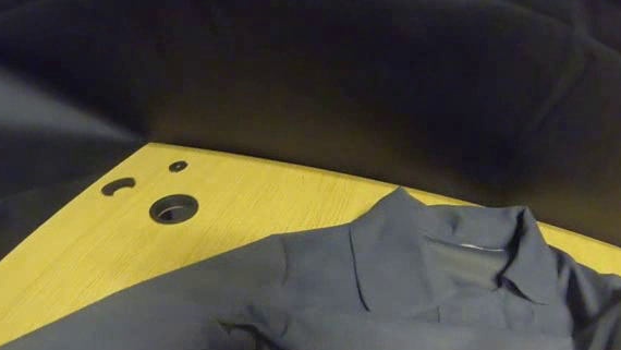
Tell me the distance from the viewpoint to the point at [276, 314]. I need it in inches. 8.8 in
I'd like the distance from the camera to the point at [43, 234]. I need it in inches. 12.4 in
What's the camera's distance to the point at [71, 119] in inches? 15.8 in
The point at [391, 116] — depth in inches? 12.9 in
